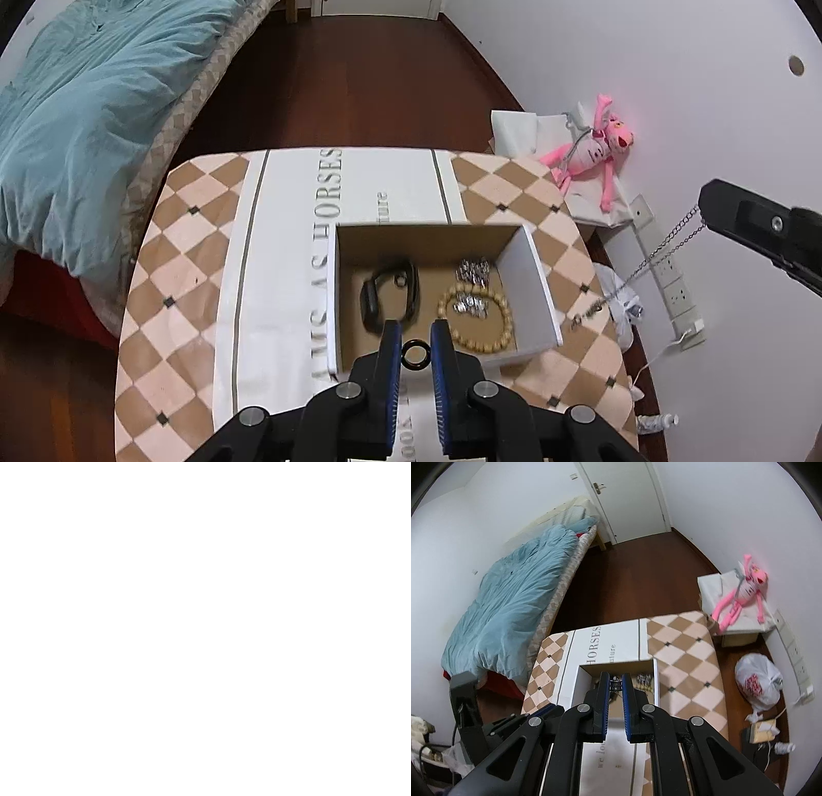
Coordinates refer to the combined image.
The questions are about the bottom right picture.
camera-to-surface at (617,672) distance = 1.2 feet
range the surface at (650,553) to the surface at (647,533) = 2.1 feet
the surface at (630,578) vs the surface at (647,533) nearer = The surface at (630,578)
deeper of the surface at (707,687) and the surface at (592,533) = The surface at (592,533)
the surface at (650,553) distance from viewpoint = 5.3 feet
